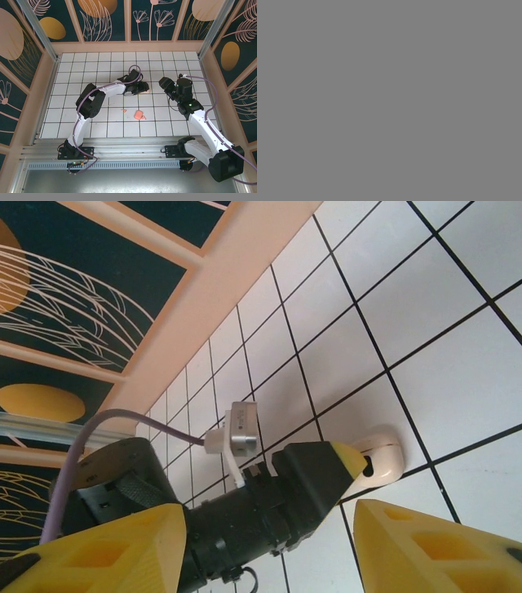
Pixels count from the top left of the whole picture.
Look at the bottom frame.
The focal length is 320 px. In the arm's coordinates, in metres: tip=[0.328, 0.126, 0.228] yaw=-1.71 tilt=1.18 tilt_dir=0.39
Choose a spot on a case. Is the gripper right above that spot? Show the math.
Case: pixel (385, 460)
Where the gripper would land: (519, 538)
Gap right in the picture ≈ -0.070 m
Gap up in the picture ≈ 0.065 m
Picture right, in the arm's axes = (cos(yaw), sin(yaw)) = (cos(-1.71), sin(-1.71)) = (-0.139, -0.990)
Picture up, in the arm's axes = (-sin(yaw), cos(yaw)) = (0.990, -0.139)
Move = gap right · picture right + gap up · picture up = -0.070 · (-0.139, -0.990) + 0.065 · (0.990, -0.139) = (0.074, 0.060) m
New position = tip + move = (0.328, 0.126) + (0.074, 0.060) = (0.402, 0.186) m
Distance to move = √(0.074² + 0.060²) = 0.095 m
Lined up (within 0.02 m)? 0.095 ≥ 0.02, so no
